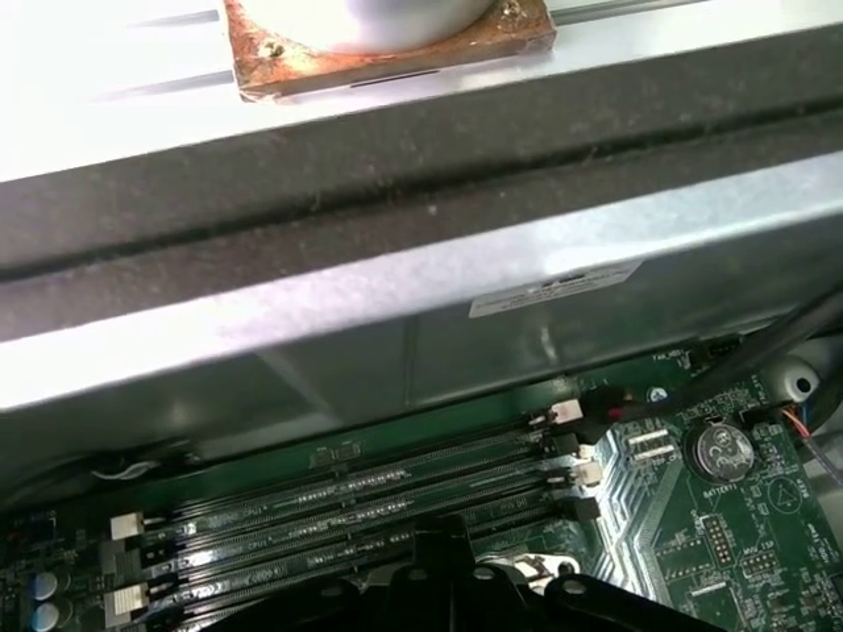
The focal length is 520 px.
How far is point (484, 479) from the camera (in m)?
0.179
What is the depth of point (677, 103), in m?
0.046
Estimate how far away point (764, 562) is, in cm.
17.6
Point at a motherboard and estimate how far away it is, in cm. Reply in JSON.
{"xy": [689, 507], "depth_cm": 18.1}
